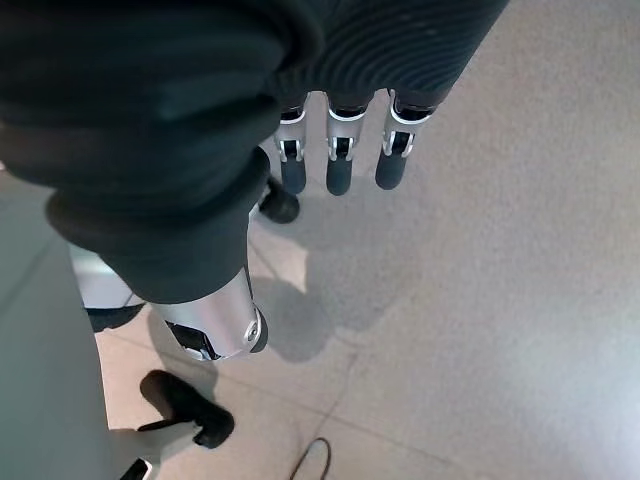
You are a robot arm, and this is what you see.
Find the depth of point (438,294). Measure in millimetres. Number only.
510

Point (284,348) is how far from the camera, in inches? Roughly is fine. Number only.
22

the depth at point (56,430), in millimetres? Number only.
142

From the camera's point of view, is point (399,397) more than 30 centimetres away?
Yes.

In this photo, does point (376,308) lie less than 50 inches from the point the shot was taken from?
Yes.

